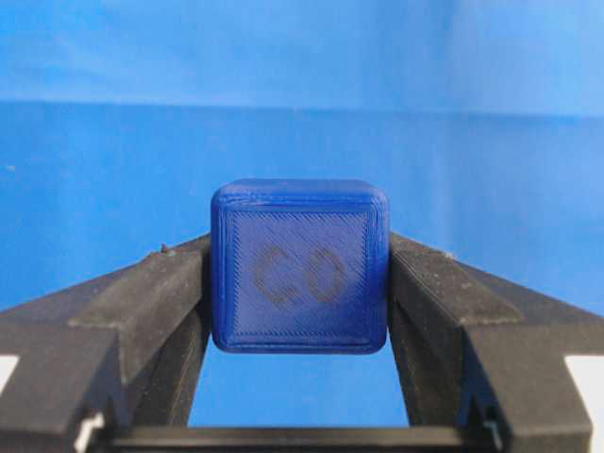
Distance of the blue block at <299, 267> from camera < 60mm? no
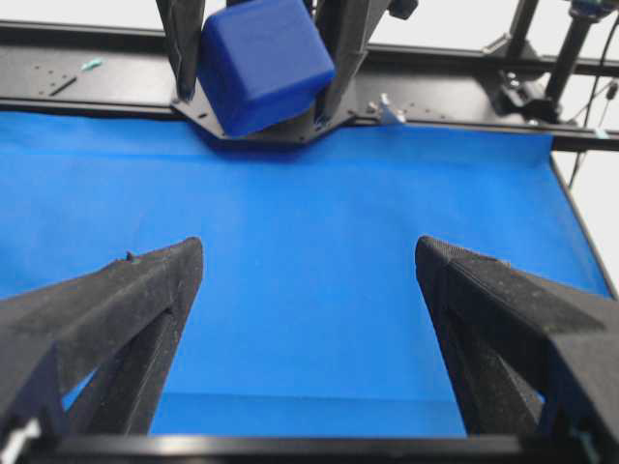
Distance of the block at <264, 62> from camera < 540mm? yes
